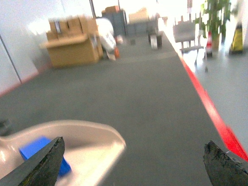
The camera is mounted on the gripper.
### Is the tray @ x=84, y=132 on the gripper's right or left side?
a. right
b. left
b

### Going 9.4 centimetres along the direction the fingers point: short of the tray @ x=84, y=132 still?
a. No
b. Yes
b

